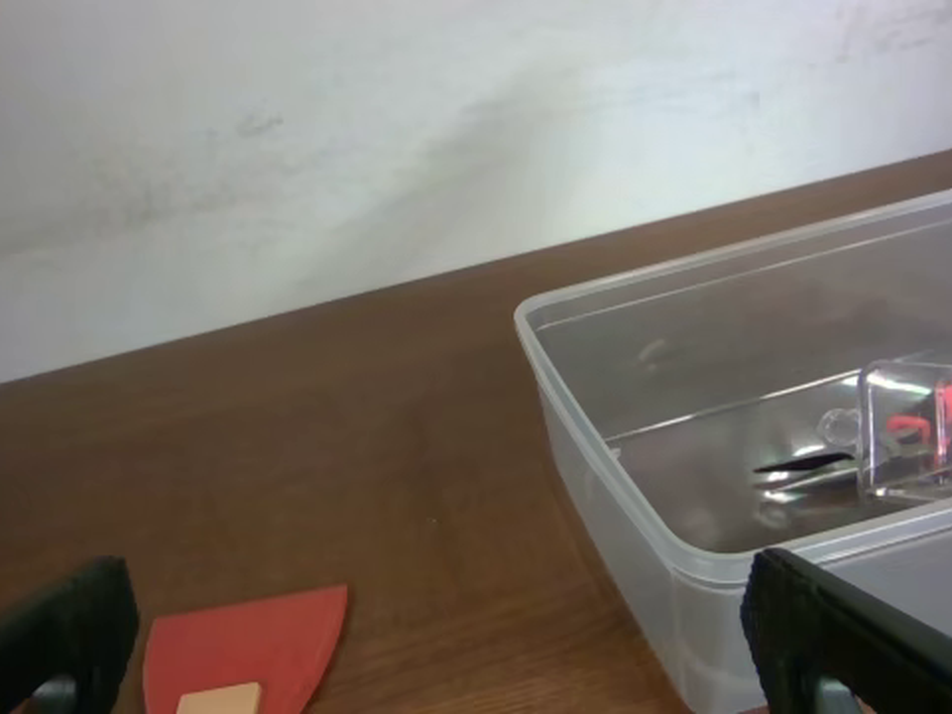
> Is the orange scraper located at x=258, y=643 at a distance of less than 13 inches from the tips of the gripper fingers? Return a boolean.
True
